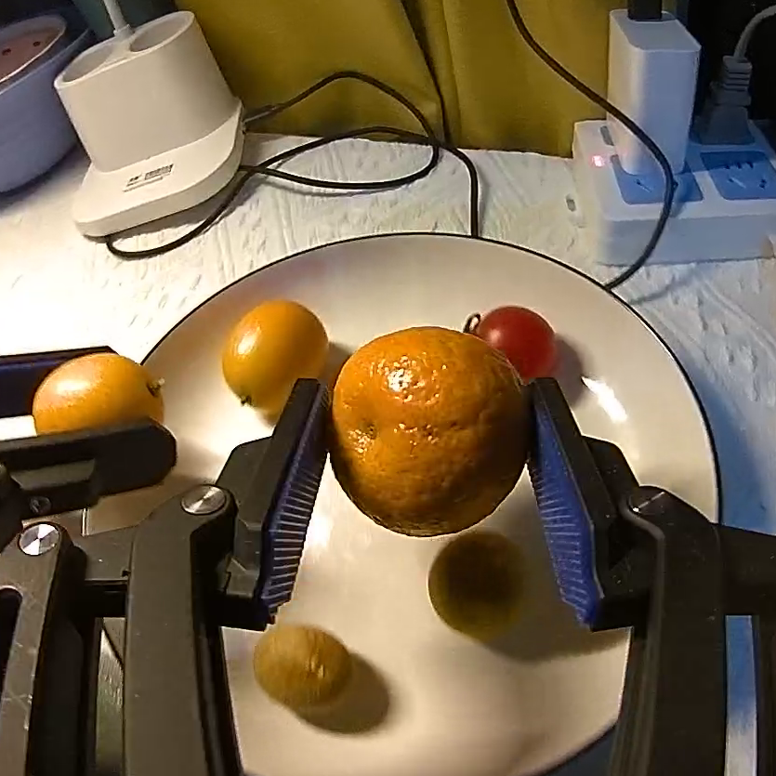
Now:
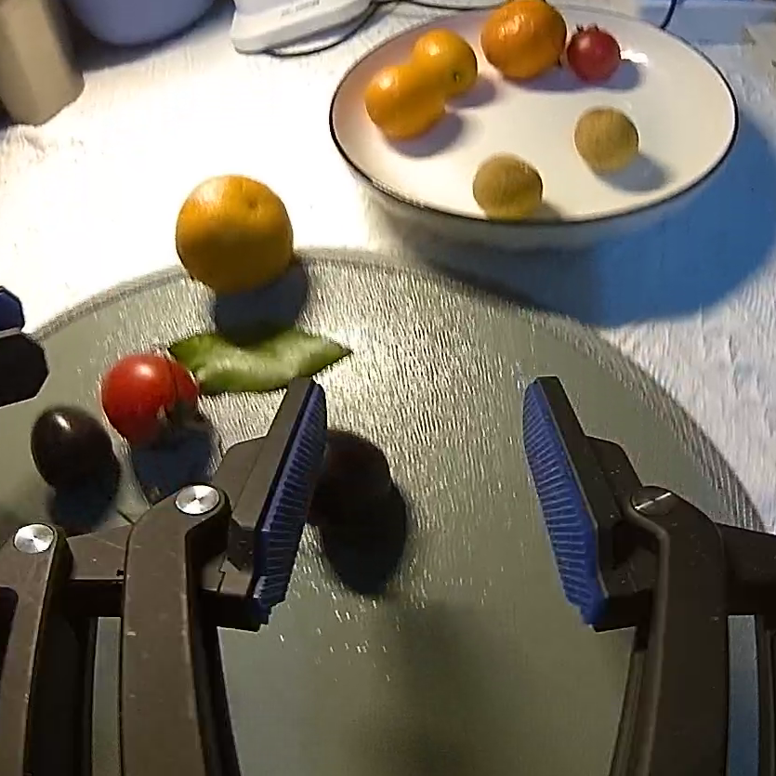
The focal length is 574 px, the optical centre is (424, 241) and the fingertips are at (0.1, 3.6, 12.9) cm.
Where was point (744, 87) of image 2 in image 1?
[754, 372]
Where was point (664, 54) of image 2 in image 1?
[622, 340]
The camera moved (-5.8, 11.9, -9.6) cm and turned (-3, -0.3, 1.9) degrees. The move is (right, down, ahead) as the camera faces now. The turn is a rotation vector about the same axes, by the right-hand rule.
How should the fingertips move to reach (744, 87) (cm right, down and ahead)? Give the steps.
Same point in image 1: (754, 372)
Lens distortion: too large to triangulate
Depth by eye ≈ 27.2 cm
Right of the camera ≈ 17.6 cm
Down from the camera ≈ -8.5 cm
Offset = (right, down, depth) − fingertips = (17.6, -8.5, 27.2) − (0.1, 3.6, 12.9) = (17.5, -12.1, 14.3) cm
Would closing now pinch that exact spot? no
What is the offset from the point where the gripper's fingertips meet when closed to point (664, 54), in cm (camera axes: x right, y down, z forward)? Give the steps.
Same point in image 1: (622, 340)
Lens distortion: too large to triangulate
Depth by eye ≈ 26.2 cm
Right of the camera ≈ 12.2 cm
Down from the camera ≈ -9.5 cm
Offset = (right, down, depth) − fingertips = (12.2, -9.5, 26.2) − (0.1, 3.6, 12.9) = (12.1, -13.1, 13.3) cm
Would closing now pinch that exact spot? no
